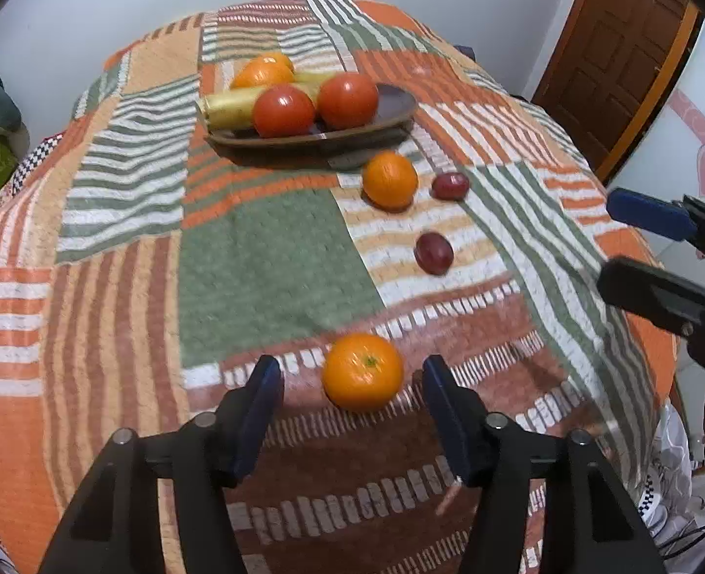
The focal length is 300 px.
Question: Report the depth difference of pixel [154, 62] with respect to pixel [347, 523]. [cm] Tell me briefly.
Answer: Depth-wise, pixel [154, 62] exceeds pixel [347, 523] by 18.1 cm.

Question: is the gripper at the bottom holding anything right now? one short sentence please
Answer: no, its jaws are open and it isn't holding anything.

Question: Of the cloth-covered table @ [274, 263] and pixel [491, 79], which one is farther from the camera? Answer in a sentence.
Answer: Out of pixel [491, 79] and the cloth-covered table @ [274, 263], the one further from the camera is pixel [491, 79].

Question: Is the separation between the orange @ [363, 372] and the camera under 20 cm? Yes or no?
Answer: yes

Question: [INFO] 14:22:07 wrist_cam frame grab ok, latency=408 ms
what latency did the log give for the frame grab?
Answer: 408 ms

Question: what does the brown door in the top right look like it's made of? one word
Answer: wood

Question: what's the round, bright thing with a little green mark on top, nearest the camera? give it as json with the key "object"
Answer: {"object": "orange"}

